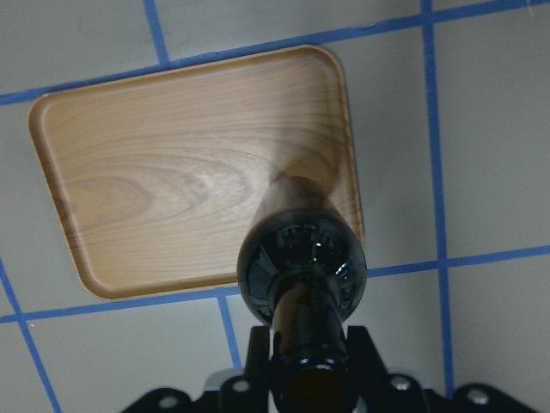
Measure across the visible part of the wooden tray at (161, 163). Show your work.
Actual span ~ 31.3 cm
Opposite edges: (55, 204), (352, 148)
Apparent span = sqrt((352 - 55)**2 + (204 - 148)**2) = 302 px
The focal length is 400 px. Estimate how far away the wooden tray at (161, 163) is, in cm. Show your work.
Depth = focal length * actual span / apparent span = 400 * 31.3 / 302 = 41.5 cm
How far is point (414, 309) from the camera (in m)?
0.439
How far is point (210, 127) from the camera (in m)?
0.388
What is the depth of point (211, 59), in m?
0.373
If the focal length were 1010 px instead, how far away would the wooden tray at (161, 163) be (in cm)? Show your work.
Depth = focal length * actual span / apparent span = 1010 * 31.3 / 302 = 104.7 cm
